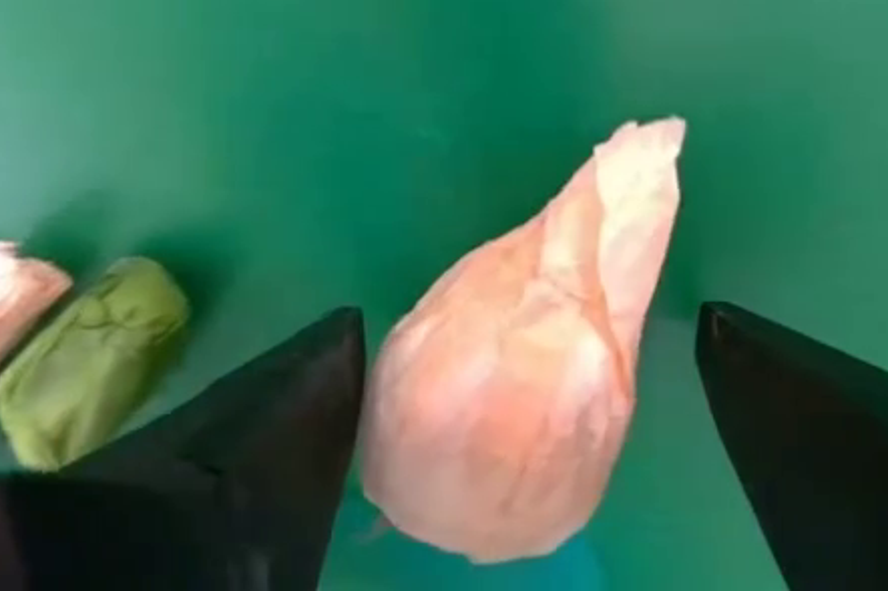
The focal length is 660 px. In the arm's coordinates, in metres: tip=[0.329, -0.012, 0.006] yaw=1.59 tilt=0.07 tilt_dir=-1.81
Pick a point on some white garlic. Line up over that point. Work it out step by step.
White garlic: at (521, 370)
Spot straight below the gripper: (522, 342)
Error right in the picture ~ -0.001 m
Error up in the picture ~ 0.007 m (measured in the arm's xy plane; from this camera angle, the point appears below the landing spot)
Picture right, in the arm's axes = (cos(yaw), sin(yaw)) = (cos(1.59), sin(1.59)) = (-0.019, 1.000)
Picture up, in the arm's axes = (-sin(yaw), cos(yaw)) = (-1.000, -0.019)
Move = error right * picture right + error up * picture up = -0.001 * (-0.019, 1.000) + 0.007 * (-1.000, -0.019) = (-0.007, -0.001) m
Goal = tip + move = (0.329, -0.012) + (-0.007, -0.001) = (0.322, -0.013) m
Distance to move = sqrt((-0.007)**2 + (-0.001)**2) = 0.007 m
Already lined up (within 0.02 m)? 0.007 < 0.02, so yes
